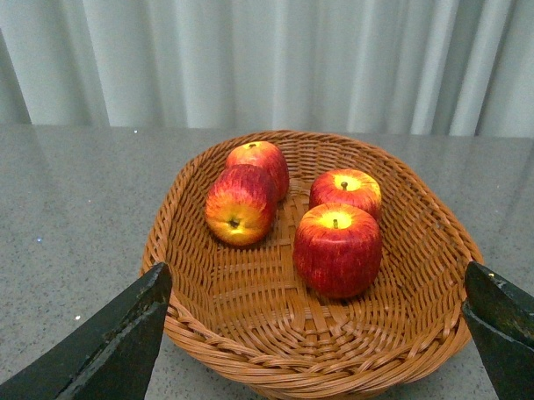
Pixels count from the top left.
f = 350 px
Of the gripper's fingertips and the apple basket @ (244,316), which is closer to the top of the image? The gripper's fingertips
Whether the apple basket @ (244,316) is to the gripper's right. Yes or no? No
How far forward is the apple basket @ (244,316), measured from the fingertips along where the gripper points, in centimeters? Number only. 10.1
